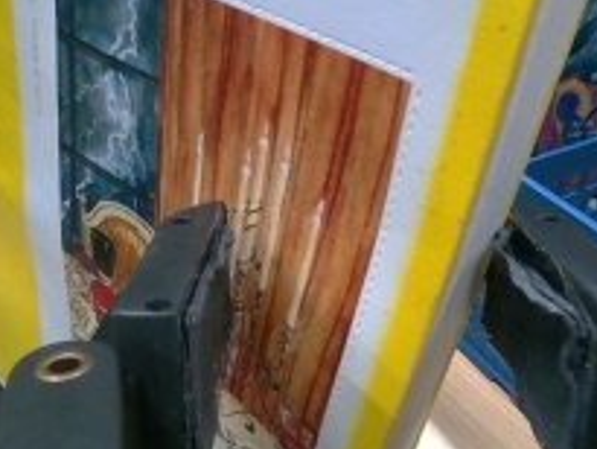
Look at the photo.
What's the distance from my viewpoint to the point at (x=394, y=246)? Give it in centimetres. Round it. Around 9 cm.
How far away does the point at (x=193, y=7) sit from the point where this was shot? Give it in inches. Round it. Around 4 in.
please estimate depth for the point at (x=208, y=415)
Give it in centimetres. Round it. Around 8 cm.
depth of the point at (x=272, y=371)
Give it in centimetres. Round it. Around 12 cm.
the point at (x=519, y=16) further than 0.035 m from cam Yep.
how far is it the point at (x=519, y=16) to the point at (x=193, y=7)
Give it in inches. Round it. Around 2 in.
